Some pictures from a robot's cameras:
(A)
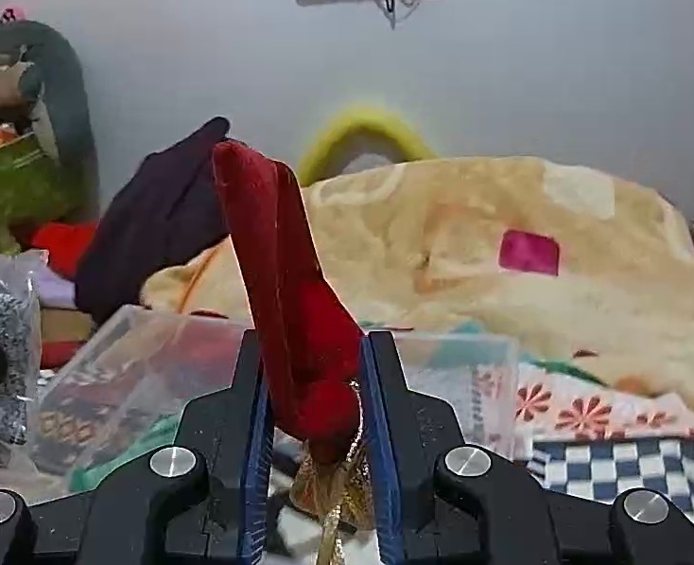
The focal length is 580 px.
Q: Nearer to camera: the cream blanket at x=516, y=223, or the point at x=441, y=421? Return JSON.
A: {"result": "point at x=441, y=421"}
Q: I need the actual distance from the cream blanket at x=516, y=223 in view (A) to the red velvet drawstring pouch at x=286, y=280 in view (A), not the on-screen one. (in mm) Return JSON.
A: {"result_mm": 735}
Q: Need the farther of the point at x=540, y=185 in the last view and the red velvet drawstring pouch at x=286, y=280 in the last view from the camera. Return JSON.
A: {"result": "point at x=540, y=185 in the last view"}
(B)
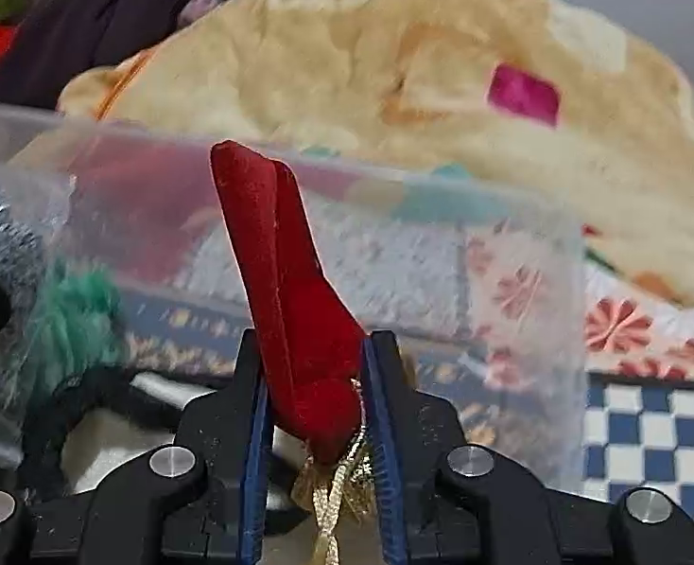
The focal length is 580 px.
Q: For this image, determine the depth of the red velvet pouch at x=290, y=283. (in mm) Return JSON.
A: {"result_mm": 110}
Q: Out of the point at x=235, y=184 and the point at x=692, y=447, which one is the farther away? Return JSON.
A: {"result": "point at x=692, y=447"}
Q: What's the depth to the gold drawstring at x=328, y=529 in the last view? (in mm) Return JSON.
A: {"result_mm": 117}
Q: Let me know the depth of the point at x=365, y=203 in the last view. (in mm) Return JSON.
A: {"result_mm": 196}
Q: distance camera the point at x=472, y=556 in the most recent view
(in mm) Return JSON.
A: {"result_mm": 69}
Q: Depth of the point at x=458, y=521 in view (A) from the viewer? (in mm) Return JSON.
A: {"result_mm": 75}
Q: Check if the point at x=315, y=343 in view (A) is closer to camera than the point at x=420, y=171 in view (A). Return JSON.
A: {"result": true}
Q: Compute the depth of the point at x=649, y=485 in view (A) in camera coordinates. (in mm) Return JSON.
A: {"result_mm": 287}
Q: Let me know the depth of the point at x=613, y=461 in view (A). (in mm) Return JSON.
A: {"result_mm": 309}
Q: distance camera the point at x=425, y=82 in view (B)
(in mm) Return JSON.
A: {"result_mm": 610}
